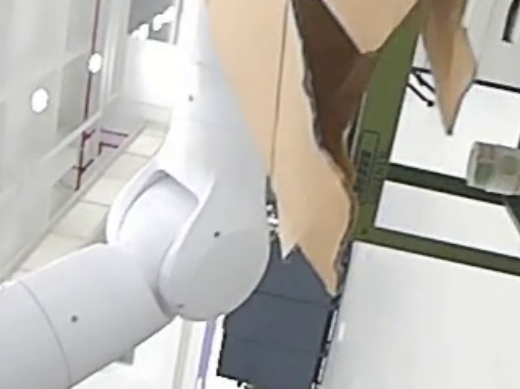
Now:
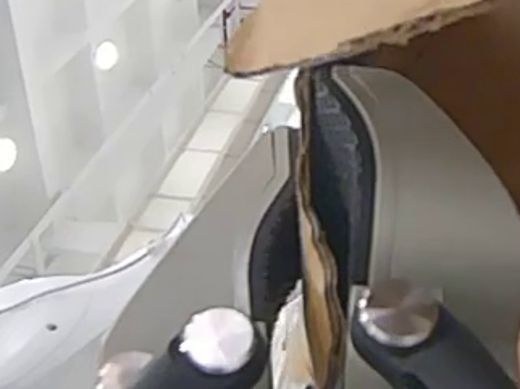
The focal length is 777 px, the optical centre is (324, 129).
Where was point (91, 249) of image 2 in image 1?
out of view
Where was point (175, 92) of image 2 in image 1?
[17, 208]
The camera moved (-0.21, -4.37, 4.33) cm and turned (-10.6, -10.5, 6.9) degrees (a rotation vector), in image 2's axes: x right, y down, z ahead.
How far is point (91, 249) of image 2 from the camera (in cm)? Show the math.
Match in image 1: out of view, so can't triangulate
Depth ≈ 619.6 cm
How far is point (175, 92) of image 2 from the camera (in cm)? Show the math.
Match in image 1: (17, 208)
Lens distortion: small
With the camera's turn undone = (17, 208) rotated by (10.6, 10.5, -6.9) degrees = (176, 89)
Disparity in y = 89 - 92 = -3 px, too small to triangulate
Depth ≈ 700.5 cm
